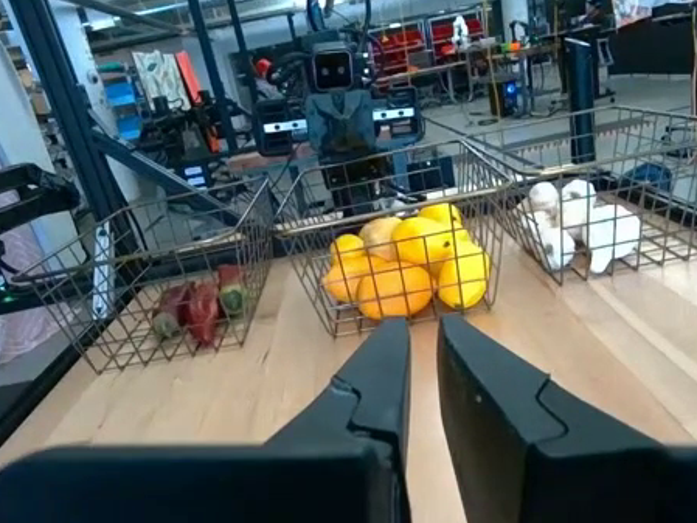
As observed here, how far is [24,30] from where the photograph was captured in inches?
25.03

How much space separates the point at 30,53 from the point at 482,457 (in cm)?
76.9

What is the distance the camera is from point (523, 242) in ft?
1.91

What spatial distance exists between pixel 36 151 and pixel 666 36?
4771 mm

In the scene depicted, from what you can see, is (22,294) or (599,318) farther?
(22,294)

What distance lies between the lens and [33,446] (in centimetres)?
41.8

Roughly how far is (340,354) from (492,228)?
0.974 feet

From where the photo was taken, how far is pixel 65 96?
2.195ft

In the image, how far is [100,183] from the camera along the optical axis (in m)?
0.71

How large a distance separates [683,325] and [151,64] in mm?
3909

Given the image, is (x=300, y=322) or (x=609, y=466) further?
(x=300, y=322)

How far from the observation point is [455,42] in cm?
432.7

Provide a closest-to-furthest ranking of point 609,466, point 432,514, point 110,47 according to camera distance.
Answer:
point 609,466 < point 432,514 < point 110,47

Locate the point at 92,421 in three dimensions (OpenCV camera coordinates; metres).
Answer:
(-0.216, 0.135, 0.433)

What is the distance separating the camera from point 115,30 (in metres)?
3.85

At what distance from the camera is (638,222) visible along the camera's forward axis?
49.5 cm

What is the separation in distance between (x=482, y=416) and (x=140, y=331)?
575 millimetres

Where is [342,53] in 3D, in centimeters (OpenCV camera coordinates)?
(-0.6, -22.9, 55.2)

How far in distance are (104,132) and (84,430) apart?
44.0 cm

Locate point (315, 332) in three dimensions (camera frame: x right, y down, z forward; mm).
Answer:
(-31, 70, 496)

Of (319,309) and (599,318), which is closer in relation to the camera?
(599,318)

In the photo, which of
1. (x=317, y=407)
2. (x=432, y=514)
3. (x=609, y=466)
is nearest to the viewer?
(x=609, y=466)

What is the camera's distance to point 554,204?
57.3cm
